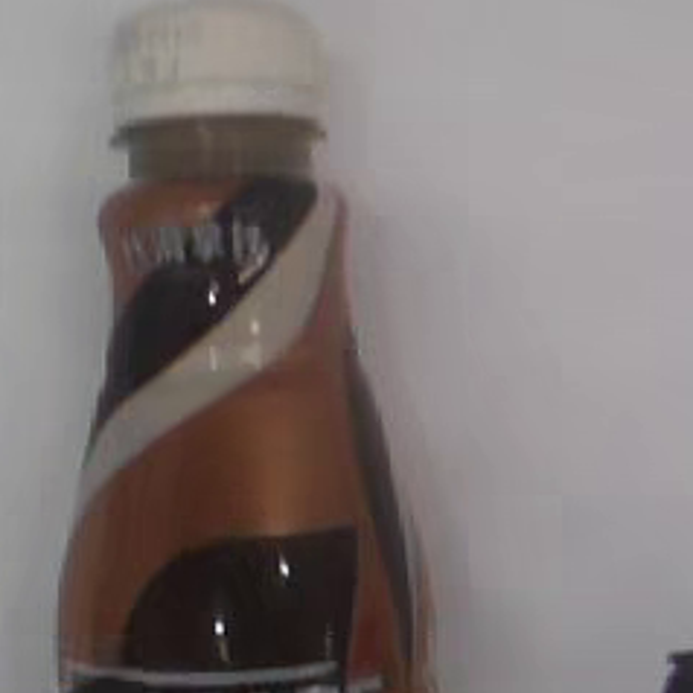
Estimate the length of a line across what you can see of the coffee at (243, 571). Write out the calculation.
Physical span ≈ 5.1 cm
Edges: (61, 590), (412, 554)
Span in the image = √((412 - 61)² + (590 - 554)²) = 353 px
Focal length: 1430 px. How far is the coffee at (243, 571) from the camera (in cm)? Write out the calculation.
Depth = focal length × physical span / span in the image = 1430 × 5.1 / 353 = 20.7 cm
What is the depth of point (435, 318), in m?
0.25
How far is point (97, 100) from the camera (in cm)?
24.4
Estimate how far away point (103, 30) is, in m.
0.24
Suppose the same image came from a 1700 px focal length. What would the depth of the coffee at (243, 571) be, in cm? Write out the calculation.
Depth = focal length × physical span / span in the image = 1700 × 5.1 / 353 = 24.6 cm
